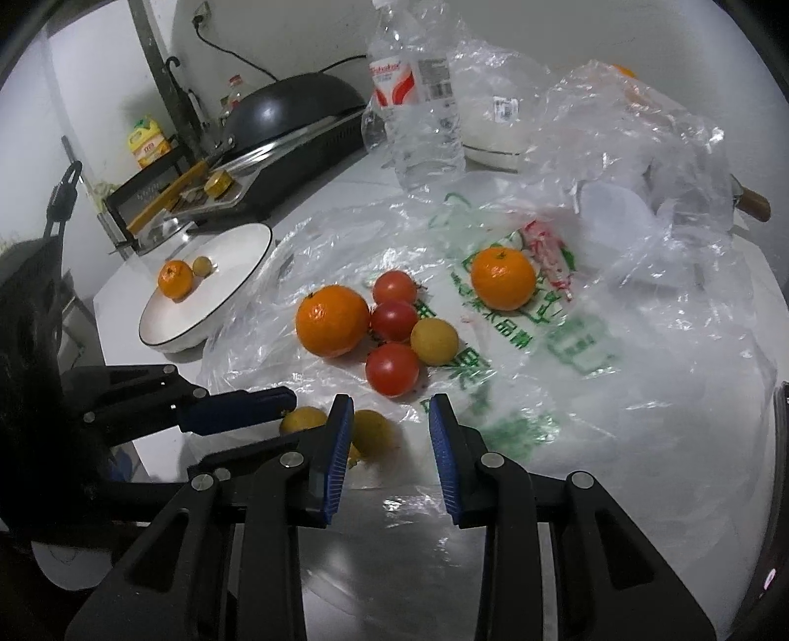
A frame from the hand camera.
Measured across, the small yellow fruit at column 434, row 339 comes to 0.026 m.
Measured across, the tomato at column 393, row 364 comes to 0.027 m.
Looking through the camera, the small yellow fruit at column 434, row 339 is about 0.153 m away.
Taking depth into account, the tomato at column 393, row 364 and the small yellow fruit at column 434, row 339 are 0.025 m apart.
